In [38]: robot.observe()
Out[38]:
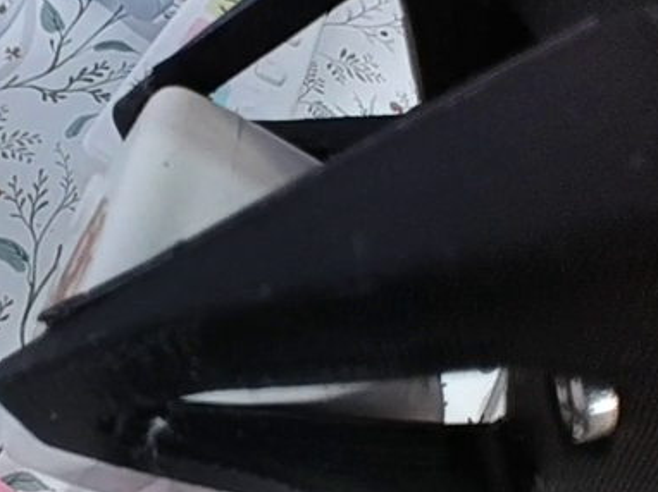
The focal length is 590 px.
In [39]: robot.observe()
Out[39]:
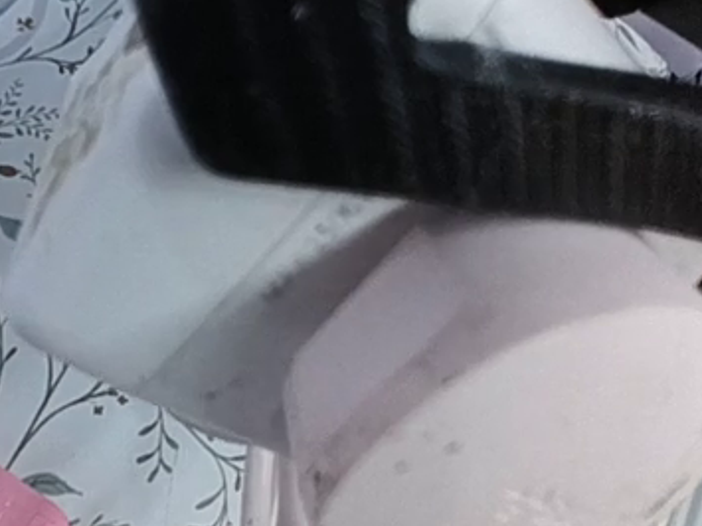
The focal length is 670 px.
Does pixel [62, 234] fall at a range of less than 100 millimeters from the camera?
Yes
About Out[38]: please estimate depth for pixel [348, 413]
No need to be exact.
70 millimeters from the camera.
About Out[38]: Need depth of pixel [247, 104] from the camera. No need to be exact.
It's roughly 348 millimeters from the lens.
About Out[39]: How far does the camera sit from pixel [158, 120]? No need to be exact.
Estimated at 44 millimeters.
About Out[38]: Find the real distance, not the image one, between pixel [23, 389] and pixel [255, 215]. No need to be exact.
They're about 36 millimeters apart.
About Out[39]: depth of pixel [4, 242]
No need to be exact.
It's 255 millimeters away.
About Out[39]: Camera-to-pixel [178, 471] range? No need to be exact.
Around 247 millimeters.
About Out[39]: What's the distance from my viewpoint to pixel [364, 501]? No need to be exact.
Close to 43 millimeters.
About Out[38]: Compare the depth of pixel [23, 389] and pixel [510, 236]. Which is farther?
The farther one is pixel [23, 389].
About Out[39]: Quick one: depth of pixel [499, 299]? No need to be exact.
40 millimeters, roughly.
